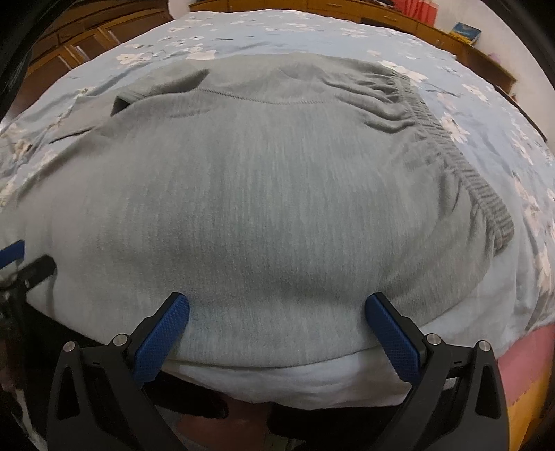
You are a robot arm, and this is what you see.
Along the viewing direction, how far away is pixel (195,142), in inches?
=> Approximately 4.8 in.
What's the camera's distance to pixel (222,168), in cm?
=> About 11.2 cm.
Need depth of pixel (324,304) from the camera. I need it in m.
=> 0.097 m or so.
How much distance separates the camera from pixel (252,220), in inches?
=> It's about 3.9 in away.
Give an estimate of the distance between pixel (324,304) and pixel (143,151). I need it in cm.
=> roughly 15.2 cm
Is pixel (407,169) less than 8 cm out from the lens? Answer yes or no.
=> no
